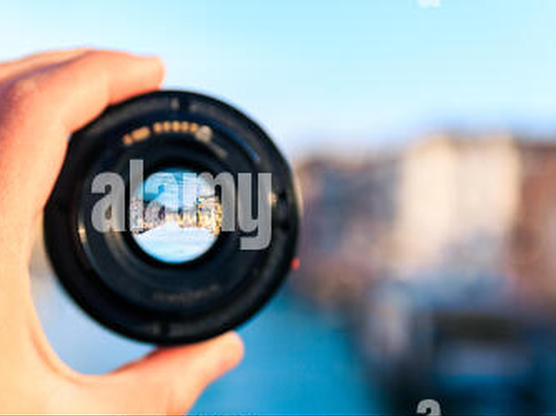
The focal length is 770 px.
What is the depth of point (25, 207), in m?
0.186
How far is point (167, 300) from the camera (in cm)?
20.6
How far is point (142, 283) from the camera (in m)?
0.207
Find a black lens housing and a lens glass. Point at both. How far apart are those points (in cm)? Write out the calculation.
Black lens housing: at (137, 272), depth ≈ 20.8 cm
Lens glass: at (175, 215), depth ≈ 20.2 cm
Offset across the image ≈ 1.8 cm
Depth offset = 20.8 − 20.2 = 0.6 cm
Straight-line distance = √(offset across the image² + depth offset²) = √(1.8² + 0.6²) = 1.9 cm
